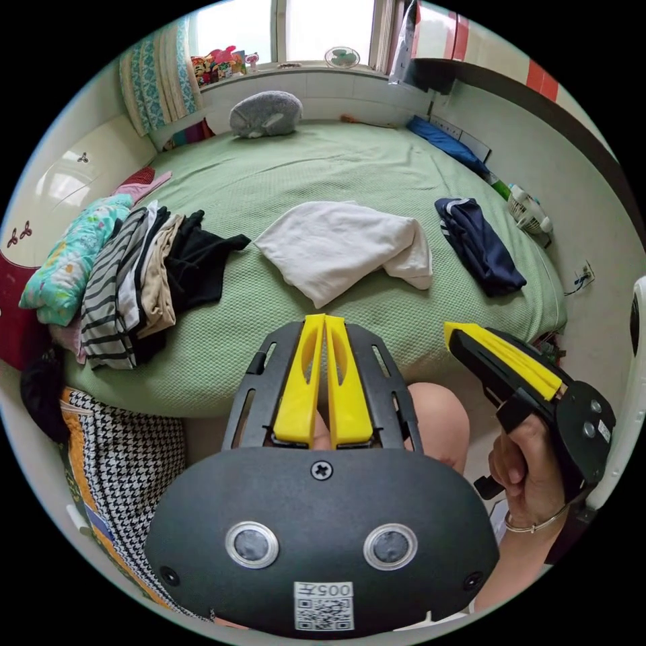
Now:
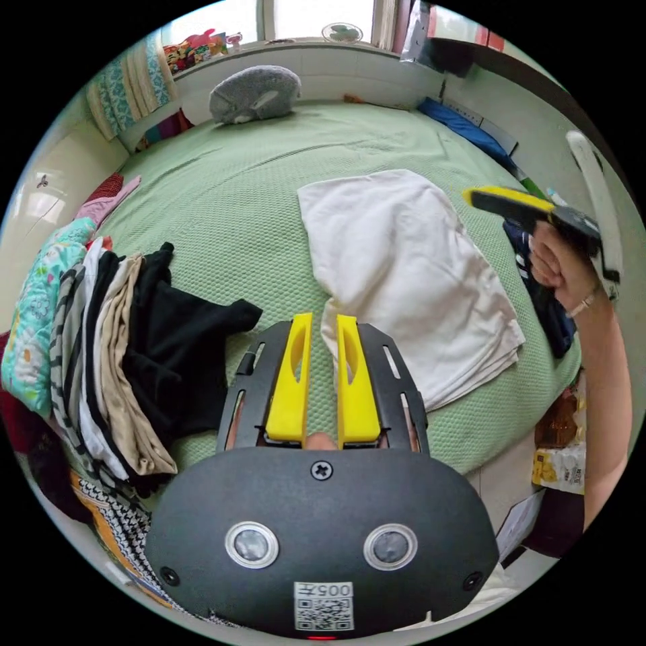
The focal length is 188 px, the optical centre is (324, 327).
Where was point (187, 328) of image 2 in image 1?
[208, 246]
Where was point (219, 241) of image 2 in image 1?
[233, 212]
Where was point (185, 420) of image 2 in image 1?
[191, 297]
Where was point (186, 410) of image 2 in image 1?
[194, 291]
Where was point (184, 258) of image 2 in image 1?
[210, 219]
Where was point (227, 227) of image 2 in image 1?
[238, 205]
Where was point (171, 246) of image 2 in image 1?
[203, 212]
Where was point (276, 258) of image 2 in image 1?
[264, 220]
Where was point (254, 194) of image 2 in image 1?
[256, 189]
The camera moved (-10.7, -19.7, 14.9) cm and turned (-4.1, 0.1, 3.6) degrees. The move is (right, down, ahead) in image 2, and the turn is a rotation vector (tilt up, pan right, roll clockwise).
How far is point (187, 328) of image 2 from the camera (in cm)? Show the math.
Match in image 1: (208, 246)
Lens distortion: too large to triangulate
Depth by eye ≈ 20.2 cm
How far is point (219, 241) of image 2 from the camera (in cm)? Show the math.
Match in image 1: (233, 212)
Lens distortion: too large to triangulate
Depth by eye ≈ 26.7 cm
